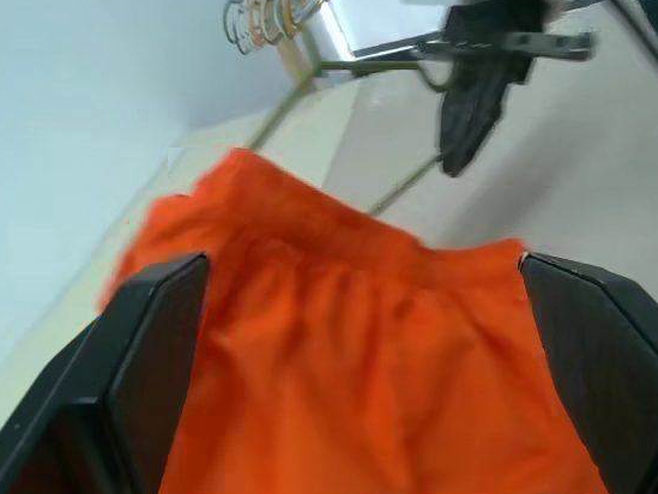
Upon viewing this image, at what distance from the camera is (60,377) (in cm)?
6.3

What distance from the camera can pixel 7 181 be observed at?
2.111 feet

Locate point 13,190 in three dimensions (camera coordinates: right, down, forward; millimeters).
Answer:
(-440, -80, 648)

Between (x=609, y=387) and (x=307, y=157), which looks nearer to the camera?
(x=609, y=387)

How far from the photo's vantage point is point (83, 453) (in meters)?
0.062

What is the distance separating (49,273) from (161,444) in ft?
2.323

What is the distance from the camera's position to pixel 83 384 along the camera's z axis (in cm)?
6.1

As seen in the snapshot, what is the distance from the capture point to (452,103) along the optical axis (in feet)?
1.014

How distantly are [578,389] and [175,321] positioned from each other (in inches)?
2.87

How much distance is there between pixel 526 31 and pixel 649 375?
272 mm

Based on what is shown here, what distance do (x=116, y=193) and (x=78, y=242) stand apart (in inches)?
4.31

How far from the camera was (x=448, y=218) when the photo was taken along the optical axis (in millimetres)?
445

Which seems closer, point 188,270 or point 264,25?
point 188,270

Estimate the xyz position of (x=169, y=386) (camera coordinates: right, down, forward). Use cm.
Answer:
(-2.7, 2.3, 7.9)

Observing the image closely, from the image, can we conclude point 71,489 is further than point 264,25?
No

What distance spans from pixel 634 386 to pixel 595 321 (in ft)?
0.042

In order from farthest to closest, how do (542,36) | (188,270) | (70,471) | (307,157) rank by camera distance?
(307,157) > (542,36) > (188,270) > (70,471)

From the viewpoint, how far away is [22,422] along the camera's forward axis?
0.058m

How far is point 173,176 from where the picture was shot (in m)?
0.853

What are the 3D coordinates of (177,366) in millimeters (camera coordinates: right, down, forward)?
(-27, 21, 83)

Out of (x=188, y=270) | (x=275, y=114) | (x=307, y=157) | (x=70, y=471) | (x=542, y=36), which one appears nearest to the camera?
(x=70, y=471)

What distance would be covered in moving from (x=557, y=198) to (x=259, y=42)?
0.543 metres

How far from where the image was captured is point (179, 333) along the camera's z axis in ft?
0.277
